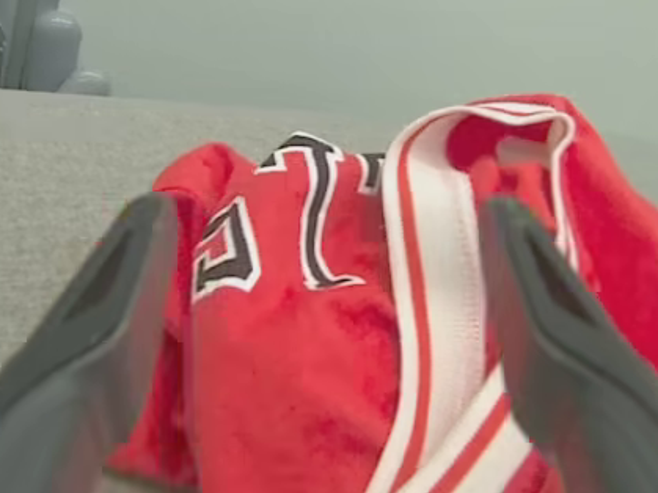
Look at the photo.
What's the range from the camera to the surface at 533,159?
20.6 centimeters.
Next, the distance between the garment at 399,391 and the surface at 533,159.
7.6 centimeters.
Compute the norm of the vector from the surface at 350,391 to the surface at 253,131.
23.4 centimeters.
